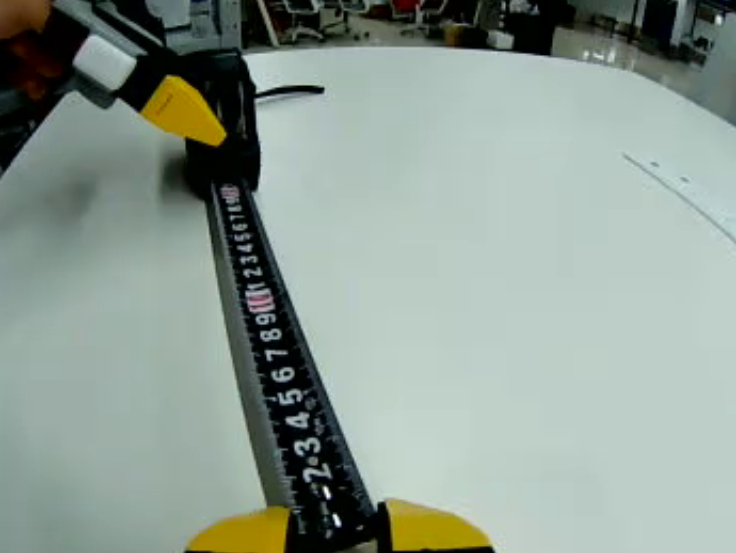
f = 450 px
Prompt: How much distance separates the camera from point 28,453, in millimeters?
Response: about 127 mm

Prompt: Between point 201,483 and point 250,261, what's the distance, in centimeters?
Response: about 10.1 cm

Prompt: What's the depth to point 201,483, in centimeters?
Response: about 13.1 cm

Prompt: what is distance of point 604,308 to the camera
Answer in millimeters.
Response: about 211 mm

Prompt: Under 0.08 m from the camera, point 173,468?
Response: nope

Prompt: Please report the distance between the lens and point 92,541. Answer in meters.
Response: about 0.108 m

